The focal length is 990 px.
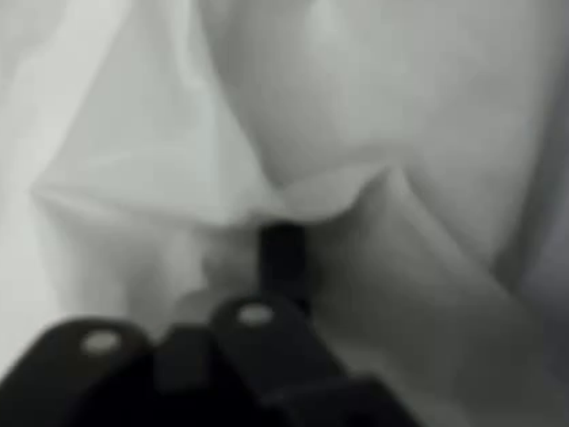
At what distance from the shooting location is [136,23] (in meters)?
0.135

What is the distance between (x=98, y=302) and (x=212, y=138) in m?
0.027

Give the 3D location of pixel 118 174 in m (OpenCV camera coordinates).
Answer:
(-0.023, -0.005, 0.137)

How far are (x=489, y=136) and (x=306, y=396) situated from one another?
0.062 m

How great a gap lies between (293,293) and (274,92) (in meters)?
0.028

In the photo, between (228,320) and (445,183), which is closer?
(228,320)

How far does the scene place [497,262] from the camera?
6.23 inches

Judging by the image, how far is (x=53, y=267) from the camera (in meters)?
0.137

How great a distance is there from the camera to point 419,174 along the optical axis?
145mm

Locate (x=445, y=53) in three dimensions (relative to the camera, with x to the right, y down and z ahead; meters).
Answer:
(0.024, -0.024, 0.145)

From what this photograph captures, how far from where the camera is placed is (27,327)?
13.9 centimetres

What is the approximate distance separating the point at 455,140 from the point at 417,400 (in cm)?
4.0

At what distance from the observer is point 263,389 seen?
0.109 meters

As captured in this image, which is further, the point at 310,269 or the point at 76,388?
the point at 310,269

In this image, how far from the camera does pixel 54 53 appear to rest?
138 mm

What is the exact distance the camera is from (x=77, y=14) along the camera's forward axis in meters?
0.137
